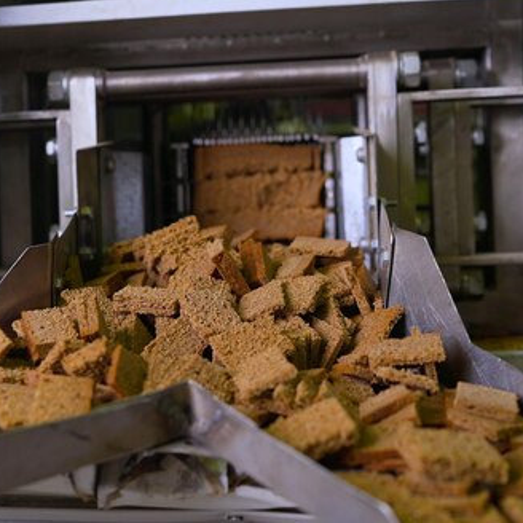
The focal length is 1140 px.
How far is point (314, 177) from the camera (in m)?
0.913
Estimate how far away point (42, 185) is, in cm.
102.5
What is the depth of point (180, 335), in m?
0.713
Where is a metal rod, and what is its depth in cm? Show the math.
Location: (235, 78)
Edge pixels: (98, 85), (365, 75)
Size in the image = sqrt((365 - 98)^2 + (85 - 75)^2) = 267 px
True size ≈ 20.6 cm
Distance = focal length * true size / size in the image = 1140 * 20.6 / 267 = 88.0 cm
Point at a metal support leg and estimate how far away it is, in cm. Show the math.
Location: (77, 137)
Edge pixels: (62, 227), (86, 74)
Size in the image = sqrt((86 - 62)^2 + (227 - 74)^2) = 155 px
True size ≈ 12.0 cm
Distance = focal length * true size / size in the image = 1140 * 12.0 / 155 = 88.3 cm
